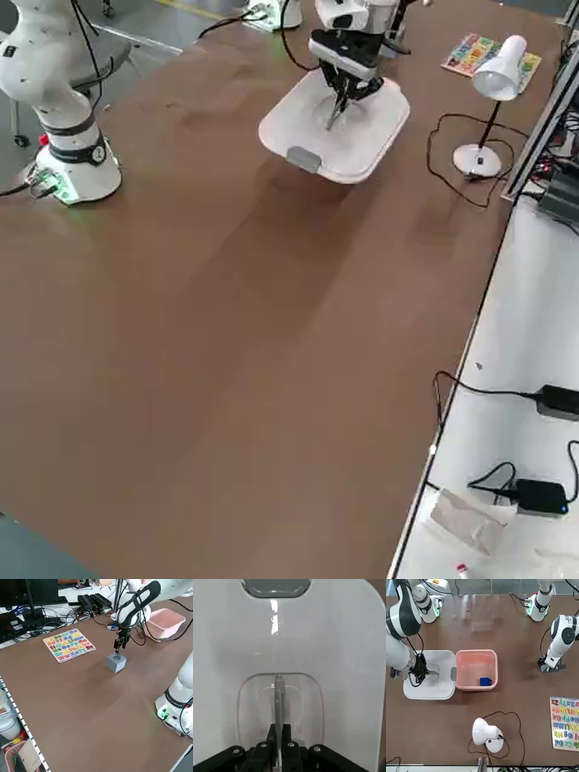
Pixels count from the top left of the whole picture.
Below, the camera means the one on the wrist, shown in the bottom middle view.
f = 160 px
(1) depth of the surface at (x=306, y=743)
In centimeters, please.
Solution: 17.8 cm
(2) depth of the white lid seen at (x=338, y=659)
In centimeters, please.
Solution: 16.0 cm
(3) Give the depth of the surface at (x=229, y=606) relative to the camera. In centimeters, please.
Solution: 14.7 cm
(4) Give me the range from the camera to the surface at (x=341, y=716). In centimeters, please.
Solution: 17.1 cm
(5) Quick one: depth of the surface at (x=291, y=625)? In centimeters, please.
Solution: 15.2 cm
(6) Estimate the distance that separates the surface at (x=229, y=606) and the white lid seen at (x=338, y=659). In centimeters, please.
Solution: 11.8 cm
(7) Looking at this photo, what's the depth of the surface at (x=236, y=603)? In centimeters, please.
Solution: 14.7 cm
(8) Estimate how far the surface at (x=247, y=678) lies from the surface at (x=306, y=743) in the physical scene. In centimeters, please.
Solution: 9.9 cm
